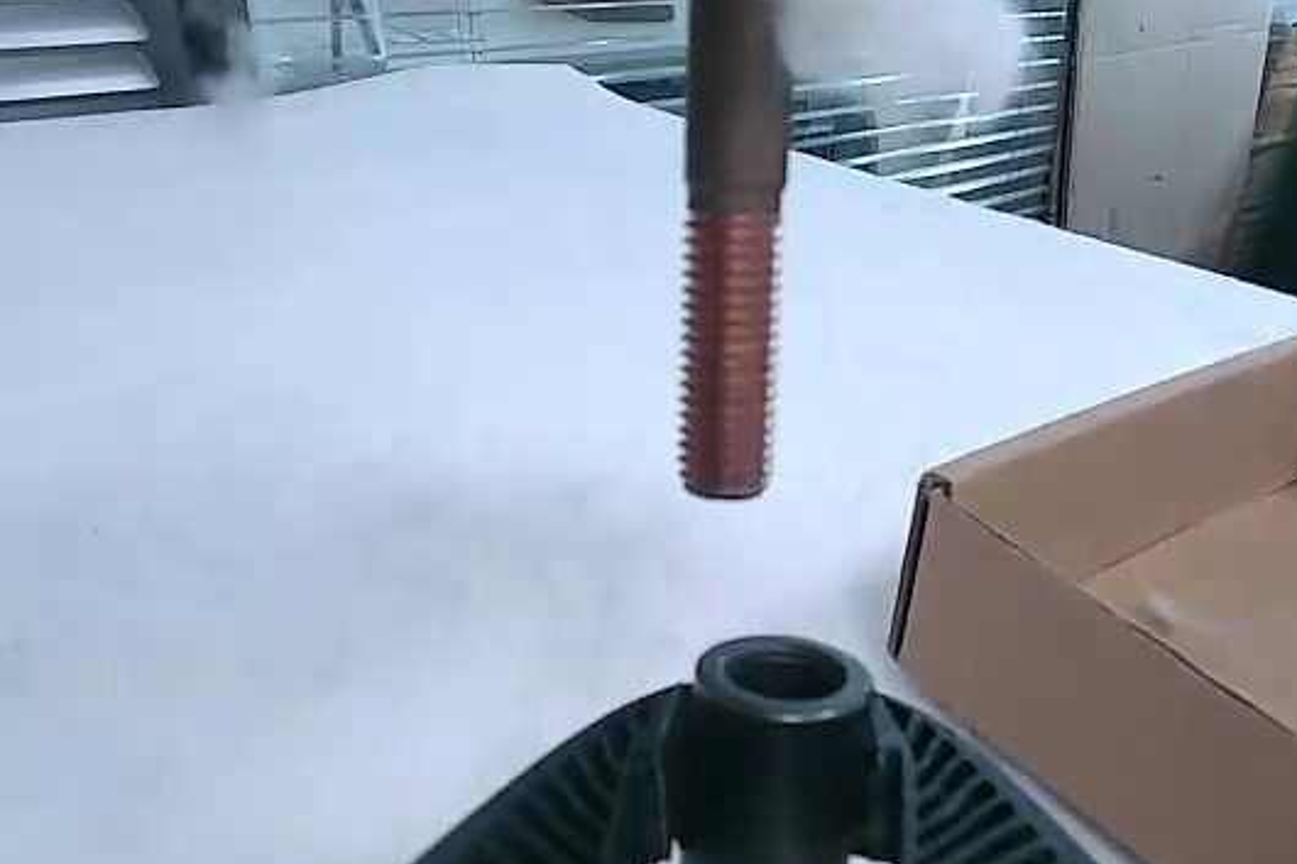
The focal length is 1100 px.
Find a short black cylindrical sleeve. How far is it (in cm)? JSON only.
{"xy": [767, 808], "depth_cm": 11.4}
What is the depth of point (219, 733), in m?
0.187
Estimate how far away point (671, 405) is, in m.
0.299
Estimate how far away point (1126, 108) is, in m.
1.023
